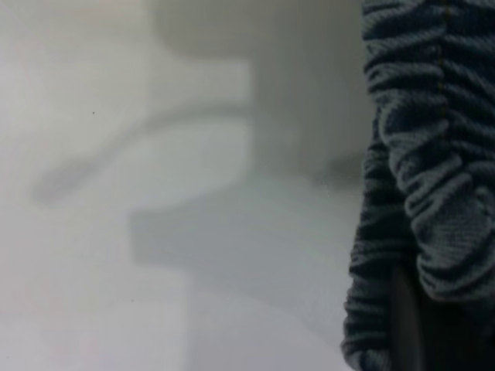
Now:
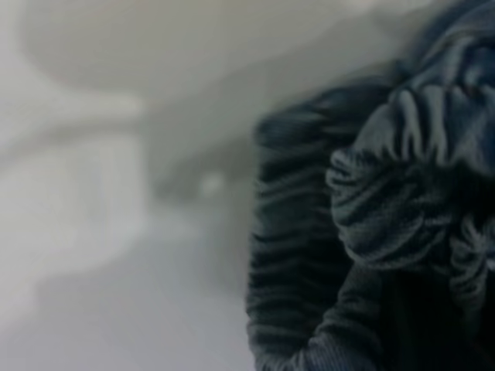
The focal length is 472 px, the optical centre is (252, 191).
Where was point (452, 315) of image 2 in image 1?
on the gripper
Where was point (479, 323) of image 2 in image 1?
on the gripper
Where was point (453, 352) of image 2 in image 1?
on the gripper
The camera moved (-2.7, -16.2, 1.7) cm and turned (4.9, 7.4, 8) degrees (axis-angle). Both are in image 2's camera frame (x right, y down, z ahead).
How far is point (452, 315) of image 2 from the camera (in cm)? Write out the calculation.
Same point in image 1: it moves with the camera, so can't triangulate
Estimated depth: about 10.4 cm
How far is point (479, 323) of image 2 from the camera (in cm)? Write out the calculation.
Same point in image 1: it moves with the camera, so can't triangulate
Estimated depth: about 9.7 cm
